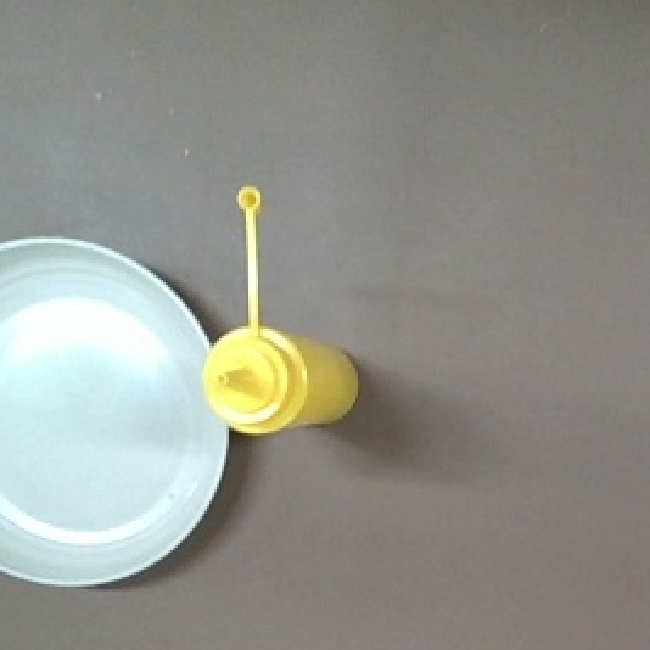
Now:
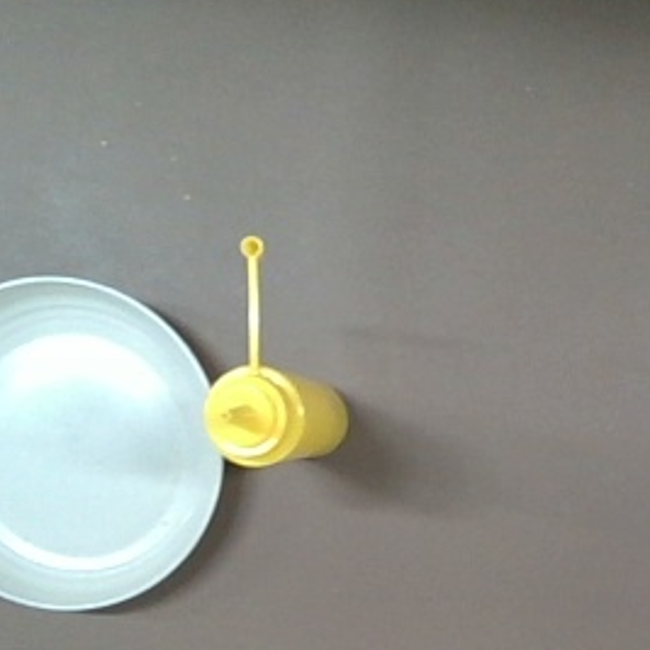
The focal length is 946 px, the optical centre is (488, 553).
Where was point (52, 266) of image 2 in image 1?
[48, 227]
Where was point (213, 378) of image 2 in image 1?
[213, 341]
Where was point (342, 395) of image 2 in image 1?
[351, 358]
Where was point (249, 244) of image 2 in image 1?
[246, 196]
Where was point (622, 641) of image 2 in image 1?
[647, 614]
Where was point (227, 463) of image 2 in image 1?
[231, 431]
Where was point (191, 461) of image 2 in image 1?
[196, 429]
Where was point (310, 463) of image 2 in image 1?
[319, 430]
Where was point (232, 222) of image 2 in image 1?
[233, 177]
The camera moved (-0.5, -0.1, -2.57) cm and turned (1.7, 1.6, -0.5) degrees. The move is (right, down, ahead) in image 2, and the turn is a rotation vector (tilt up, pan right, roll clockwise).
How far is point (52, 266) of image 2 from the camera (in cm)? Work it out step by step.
In image 1: (48, 227)
Lens distortion: small
Without the rotation = (48, 227) rotated by (-1.7, -1.6, 0.5) degrees = (23, 250)
Disparity in x = 23 - 52 = -29 px
Pixels from centre = 23 - 488 = -465 px
Depth = (focal length × move right - pixels from centre × move ahead) / disparity = (946 × (-0.5) - (-465) × (-2.57)) / (-29) = (-473 - 1195.05) / (-29) = -1668.05 / (-29) = 57.5 cm
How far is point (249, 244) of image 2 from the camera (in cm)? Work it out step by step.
In image 1: (246, 196)
Lens distortion: small
Without the rotation = (246, 196) rotated by (-1.7, -1.6, 0.5) degrees = (223, 223)
Disparity in x = 223 - 249 = -26 px
Pixels from centre = 223 - 488 = -265 px
Depth = (focal length × move right - pixels from centre × move ahead) / disparity = (946 × (-0.5) - (-265) × (-2.57)) / (-26) = (-473 - 681.05) / (-26) = -1154.05 / (-26) = 44.4 cm
